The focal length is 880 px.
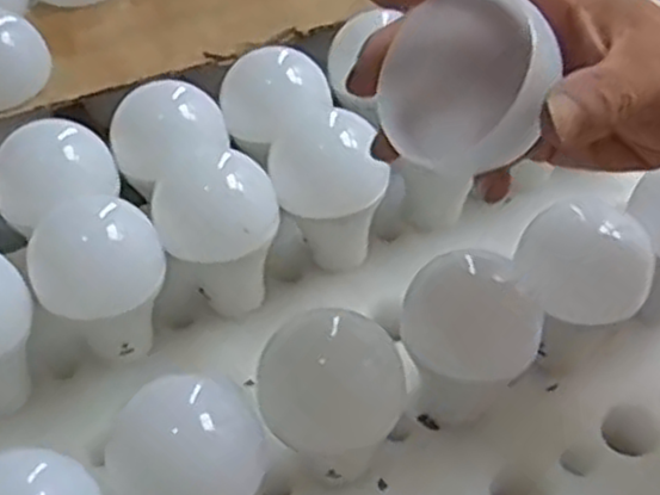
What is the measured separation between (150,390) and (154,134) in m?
0.176

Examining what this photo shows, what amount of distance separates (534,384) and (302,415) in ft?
0.511

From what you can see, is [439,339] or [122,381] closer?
[439,339]

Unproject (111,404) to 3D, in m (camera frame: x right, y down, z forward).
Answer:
(-0.117, 0.084, 0.468)

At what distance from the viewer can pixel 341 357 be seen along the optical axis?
1.260 feet

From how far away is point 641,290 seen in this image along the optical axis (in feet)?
1.409

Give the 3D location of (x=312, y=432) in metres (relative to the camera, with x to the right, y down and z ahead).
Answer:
(-0.008, 0.080, 0.377)

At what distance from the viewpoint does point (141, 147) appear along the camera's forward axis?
1.605 feet

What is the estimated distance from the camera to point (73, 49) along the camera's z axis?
569 millimetres

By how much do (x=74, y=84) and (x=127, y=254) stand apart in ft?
0.539

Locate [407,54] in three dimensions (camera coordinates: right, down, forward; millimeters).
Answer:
(29, -72, 333)

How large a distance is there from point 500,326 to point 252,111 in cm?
19.9

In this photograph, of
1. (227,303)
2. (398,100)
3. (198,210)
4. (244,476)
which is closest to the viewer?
(398,100)

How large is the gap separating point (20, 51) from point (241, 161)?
17.4cm

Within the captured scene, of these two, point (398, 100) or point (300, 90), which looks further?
point (300, 90)

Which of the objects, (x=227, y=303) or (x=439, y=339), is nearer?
(x=439, y=339)

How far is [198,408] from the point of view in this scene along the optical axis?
1.203 feet

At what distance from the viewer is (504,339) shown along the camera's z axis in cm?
40.8

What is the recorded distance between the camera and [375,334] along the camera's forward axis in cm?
39.3

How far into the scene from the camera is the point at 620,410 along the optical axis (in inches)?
18.34

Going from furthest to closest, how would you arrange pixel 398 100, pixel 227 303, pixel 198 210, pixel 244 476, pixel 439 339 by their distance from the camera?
pixel 227 303 > pixel 198 210 > pixel 439 339 > pixel 244 476 > pixel 398 100

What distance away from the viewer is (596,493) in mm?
436

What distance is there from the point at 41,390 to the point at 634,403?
32.1cm
